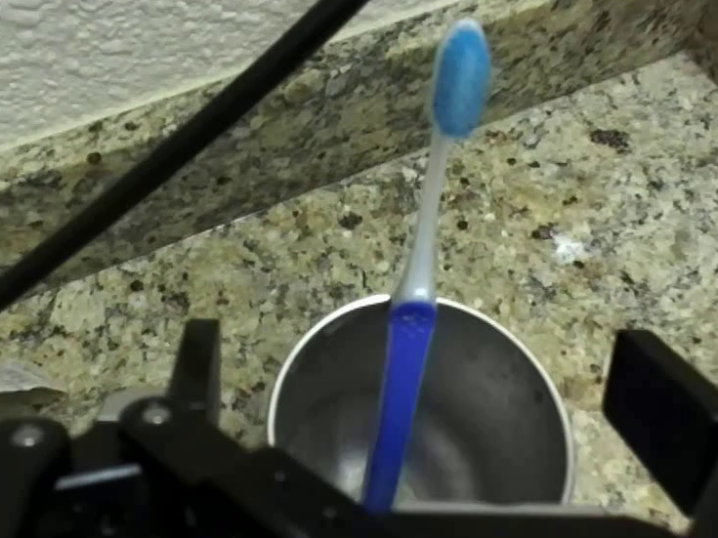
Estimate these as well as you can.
Prompt: What is the distance between the camera and the spot at 252,355? Reply in plain English.
Response: Maybe 30.5 centimetres.

Prompt: The granite backsplash near 603,48 or the spot at 190,21, which one's closer? Reply in plain English.
Response: The spot at 190,21 is closer to the camera.

Prompt: Would you say the spot at 2,521 lies more than 4 centimetres from where the camera is? (Y/N)
Response: Y

Prompt: What's the z-distance of the toothbrush near 401,381 from the camera? Reply in plain English.
Response: Roughly 20.6 centimetres.

Prompt: How far off is the toothbrush near 401,381 from the spot at 40,331? Reply in plain English.
Response: That's roughly 17.7 centimetres.

Prompt: Seen from the camera, which is farther off, the spot at 443,309 or the spot at 78,459? Reply in plain English.
Response: The spot at 443,309 is deeper.

